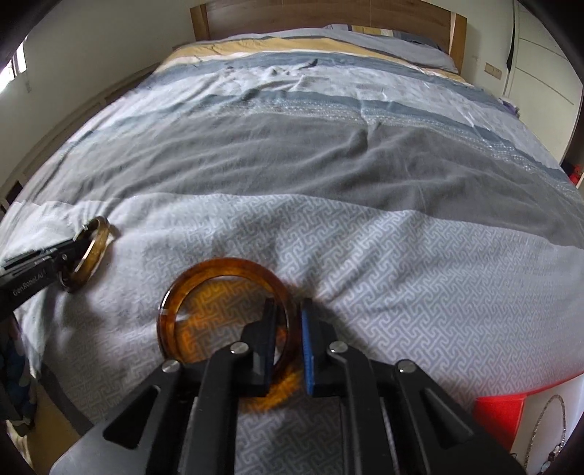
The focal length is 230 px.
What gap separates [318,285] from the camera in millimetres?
113

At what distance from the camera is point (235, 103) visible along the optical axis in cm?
27.3

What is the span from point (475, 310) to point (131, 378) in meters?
0.197

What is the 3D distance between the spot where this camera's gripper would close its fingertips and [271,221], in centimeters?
5.3

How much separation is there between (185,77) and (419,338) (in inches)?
35.25

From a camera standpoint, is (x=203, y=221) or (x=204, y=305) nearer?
(x=204, y=305)

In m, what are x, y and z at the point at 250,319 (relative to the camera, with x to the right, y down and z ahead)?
(-0.019, 0.036, 0.106)

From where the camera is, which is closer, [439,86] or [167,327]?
[167,327]

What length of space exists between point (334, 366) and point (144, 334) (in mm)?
99

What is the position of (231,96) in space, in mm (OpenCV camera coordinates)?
(-95, -246, 301)

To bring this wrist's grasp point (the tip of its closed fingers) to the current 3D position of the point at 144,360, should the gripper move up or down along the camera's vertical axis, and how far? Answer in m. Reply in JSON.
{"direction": "down", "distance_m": 0.024}

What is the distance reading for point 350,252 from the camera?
12.2 centimetres

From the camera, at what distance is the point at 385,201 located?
0.470 feet

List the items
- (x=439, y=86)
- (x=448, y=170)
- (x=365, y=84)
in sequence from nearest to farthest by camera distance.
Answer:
(x=448, y=170) < (x=365, y=84) < (x=439, y=86)

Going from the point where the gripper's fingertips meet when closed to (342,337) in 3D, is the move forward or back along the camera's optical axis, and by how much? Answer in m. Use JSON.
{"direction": "back", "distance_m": 0.032}

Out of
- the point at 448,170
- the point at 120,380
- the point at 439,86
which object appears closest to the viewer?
the point at 120,380

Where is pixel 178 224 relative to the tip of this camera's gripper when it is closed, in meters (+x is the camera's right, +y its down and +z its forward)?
(-0.076, -0.051, 0.010)

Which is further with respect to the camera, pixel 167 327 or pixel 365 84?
pixel 365 84

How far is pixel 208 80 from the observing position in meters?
0.413

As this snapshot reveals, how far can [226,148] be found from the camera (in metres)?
0.193

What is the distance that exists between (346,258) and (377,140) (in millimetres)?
145

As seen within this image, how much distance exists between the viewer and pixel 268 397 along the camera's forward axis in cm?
8.4

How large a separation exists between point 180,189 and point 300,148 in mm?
109

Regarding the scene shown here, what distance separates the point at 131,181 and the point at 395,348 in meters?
0.257

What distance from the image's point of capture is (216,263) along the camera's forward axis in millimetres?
114

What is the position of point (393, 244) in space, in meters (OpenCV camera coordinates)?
(0.062, -0.001, 0.124)

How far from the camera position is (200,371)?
0.223 feet
